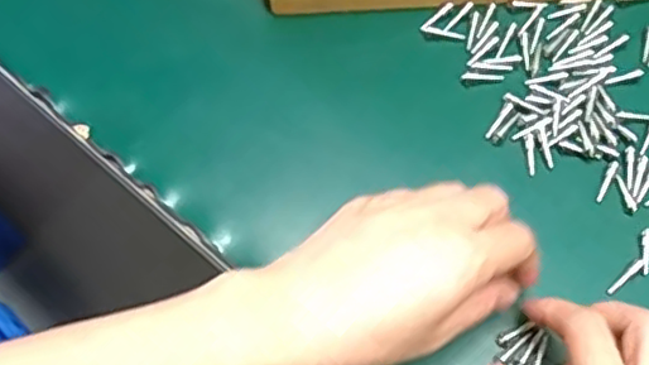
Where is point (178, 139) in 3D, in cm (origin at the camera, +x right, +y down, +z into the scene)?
(-7.8, -2.2, 42.6)

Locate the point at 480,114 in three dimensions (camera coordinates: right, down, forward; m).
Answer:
(0.088, -0.038, 0.422)

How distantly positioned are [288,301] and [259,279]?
1.6 centimetres

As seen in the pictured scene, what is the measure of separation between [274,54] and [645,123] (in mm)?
215

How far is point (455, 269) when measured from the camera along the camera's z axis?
299 millimetres

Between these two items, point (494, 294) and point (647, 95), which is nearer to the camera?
point (494, 294)

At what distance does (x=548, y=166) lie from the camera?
40.4 centimetres

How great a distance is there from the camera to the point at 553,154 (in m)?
0.41

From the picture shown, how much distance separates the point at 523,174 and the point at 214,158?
6.64 inches

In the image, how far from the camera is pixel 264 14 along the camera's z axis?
0.46m

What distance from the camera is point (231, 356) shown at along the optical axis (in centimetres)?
29.0

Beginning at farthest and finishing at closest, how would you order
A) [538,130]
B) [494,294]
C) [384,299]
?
[538,130]
[494,294]
[384,299]

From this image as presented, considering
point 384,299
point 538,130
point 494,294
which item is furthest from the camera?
point 538,130

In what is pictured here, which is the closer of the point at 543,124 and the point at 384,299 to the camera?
the point at 384,299

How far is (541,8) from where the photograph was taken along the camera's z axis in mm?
445

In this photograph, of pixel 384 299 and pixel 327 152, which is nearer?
pixel 384 299

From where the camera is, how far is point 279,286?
0.30 m

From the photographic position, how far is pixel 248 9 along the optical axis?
464mm

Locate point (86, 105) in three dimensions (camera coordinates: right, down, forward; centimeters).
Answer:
(-12.8, -4.0, 43.2)

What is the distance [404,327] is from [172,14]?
0.842 ft

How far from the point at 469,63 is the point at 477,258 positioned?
16.6 cm

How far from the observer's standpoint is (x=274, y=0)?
1.468ft
